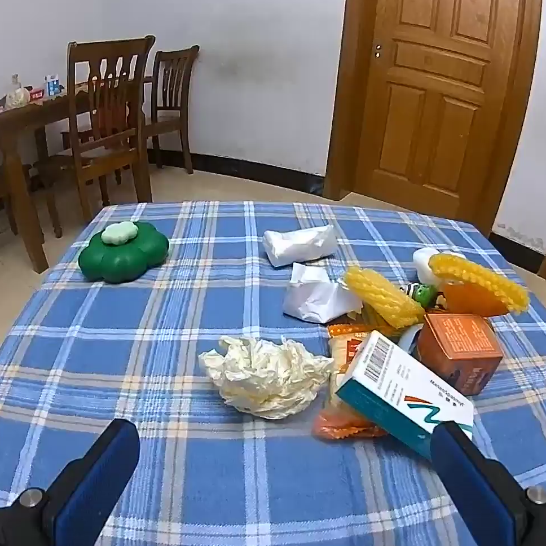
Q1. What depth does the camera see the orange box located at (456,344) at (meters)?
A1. 0.209 m.

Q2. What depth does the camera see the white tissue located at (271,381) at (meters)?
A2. 0.196 m.

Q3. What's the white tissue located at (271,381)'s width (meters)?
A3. Roughly 0.047 m.

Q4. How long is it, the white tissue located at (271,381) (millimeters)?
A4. It's about 73 mm long.

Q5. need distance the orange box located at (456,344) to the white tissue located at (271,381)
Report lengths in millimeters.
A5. Somewhere around 122 mm.

